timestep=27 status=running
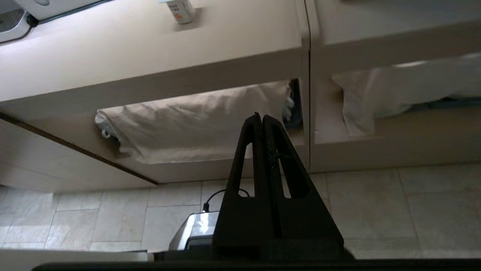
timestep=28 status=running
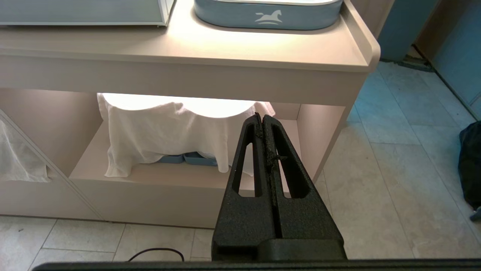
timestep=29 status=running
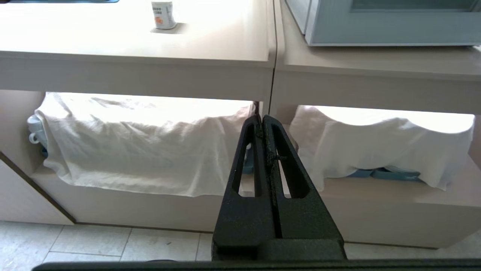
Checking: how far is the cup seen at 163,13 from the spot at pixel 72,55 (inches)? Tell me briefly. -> Straight line: 8.1 inches.
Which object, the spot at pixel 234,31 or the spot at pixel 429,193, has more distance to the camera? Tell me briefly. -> That's the spot at pixel 429,193.
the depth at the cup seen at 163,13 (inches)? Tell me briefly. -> I'd estimate 21.5 inches.
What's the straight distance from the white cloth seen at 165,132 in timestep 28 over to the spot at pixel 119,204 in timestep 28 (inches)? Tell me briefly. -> That's roughly 16.8 inches.
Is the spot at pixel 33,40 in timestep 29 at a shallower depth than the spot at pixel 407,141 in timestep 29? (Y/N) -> Y.
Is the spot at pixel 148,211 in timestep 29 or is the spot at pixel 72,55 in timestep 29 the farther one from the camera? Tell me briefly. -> The spot at pixel 148,211 in timestep 29 is further away.
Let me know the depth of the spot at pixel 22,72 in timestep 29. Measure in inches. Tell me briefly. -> 20.8 inches, roughly.
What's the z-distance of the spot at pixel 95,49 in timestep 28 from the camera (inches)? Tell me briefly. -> It's about 18.1 inches away.
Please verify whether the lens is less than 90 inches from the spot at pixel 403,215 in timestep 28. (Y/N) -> Y.
